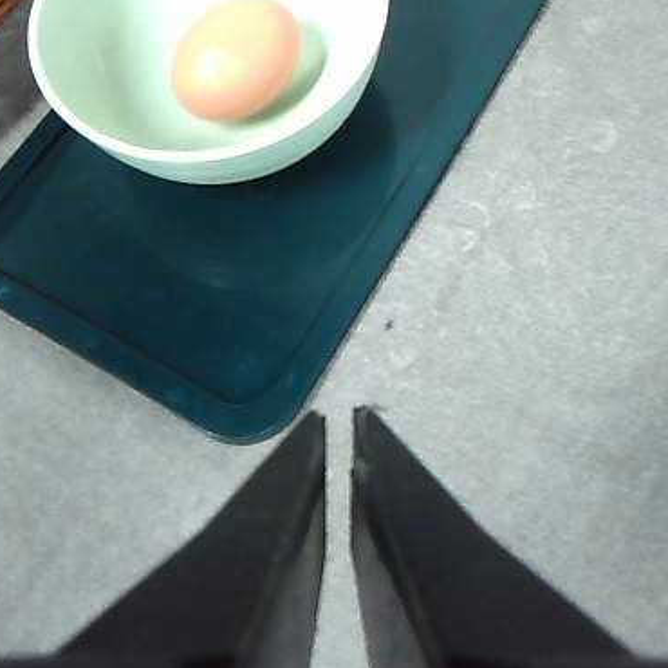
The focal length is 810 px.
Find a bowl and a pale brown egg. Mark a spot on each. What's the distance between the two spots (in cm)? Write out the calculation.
Bowl: at (114, 27), depth ~ 32.9 cm
Pale brown egg: at (235, 56), depth ~ 31.6 cm
Difference across the image ~ 5.2 cm
Depth difference = 32.9 - 31.6 = 1.3 cm
Total distance = sqrt(difference across the image**2 + depth difference**2) = sqrt(5.2**2 + 1.3**2) = 5.4 cm
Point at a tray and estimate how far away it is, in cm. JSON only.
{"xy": [287, 264], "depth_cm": 31.9}
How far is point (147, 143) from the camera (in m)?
0.320
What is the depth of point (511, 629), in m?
0.070
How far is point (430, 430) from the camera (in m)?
0.291
